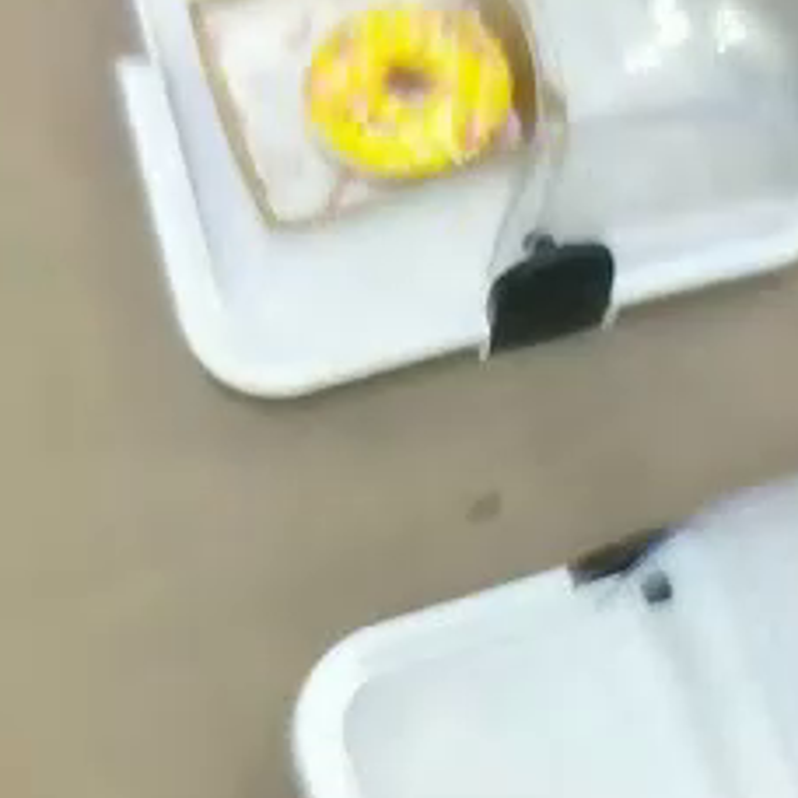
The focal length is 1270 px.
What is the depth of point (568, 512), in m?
0.544
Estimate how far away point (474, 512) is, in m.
0.541
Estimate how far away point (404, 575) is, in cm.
53.3
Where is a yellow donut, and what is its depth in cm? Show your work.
Position in the image: (414, 78)
Edges: (306, 91), (512, 91)
Size in the image = 512 - 306 = 206 px
Real size ≈ 9.3 cm
Depth = focal length × real size / size in the image = 1270 × 9.3 / 206 = 57.3 cm
